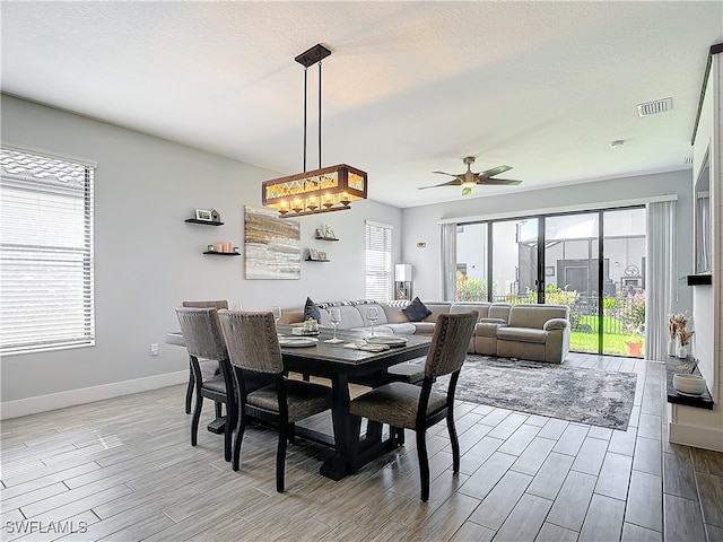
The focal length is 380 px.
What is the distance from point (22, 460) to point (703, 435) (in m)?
4.79

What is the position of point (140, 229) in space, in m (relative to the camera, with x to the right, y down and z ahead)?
(-2.45, -0.46, 4.28)

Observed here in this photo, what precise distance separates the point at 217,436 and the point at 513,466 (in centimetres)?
219

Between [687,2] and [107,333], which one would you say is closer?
[687,2]

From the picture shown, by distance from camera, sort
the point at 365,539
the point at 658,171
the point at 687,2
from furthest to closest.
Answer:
the point at 658,171 → the point at 687,2 → the point at 365,539

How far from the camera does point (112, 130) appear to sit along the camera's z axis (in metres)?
4.08

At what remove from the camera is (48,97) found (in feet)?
11.3

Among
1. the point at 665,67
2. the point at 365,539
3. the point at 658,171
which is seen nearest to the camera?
the point at 365,539

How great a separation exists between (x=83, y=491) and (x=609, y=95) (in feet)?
16.0

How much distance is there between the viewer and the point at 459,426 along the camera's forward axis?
10.6 feet

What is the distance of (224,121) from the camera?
398 cm

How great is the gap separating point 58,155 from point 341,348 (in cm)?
341

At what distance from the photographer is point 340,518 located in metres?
1.96

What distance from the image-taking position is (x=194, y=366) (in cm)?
289

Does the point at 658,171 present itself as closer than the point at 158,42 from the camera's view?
No

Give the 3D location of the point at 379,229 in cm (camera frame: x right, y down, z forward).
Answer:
(36, -86, 802)

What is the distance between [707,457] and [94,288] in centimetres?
536

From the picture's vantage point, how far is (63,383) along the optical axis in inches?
146

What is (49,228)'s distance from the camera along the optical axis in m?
3.68

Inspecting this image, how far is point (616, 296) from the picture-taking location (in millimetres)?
6324

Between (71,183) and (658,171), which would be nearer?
(71,183)

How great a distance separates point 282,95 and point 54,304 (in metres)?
2.95

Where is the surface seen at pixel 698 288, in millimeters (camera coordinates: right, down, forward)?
(3380, 175, 3857)
